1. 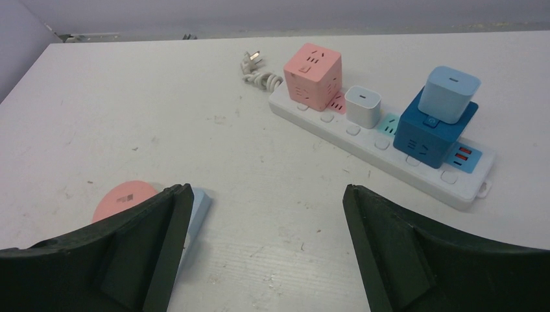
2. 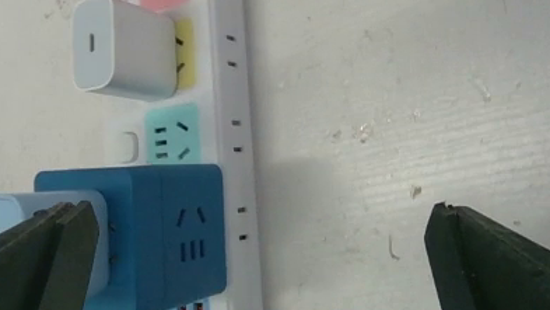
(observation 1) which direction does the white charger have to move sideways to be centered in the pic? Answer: Left.
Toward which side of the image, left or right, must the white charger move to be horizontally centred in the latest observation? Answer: Right.
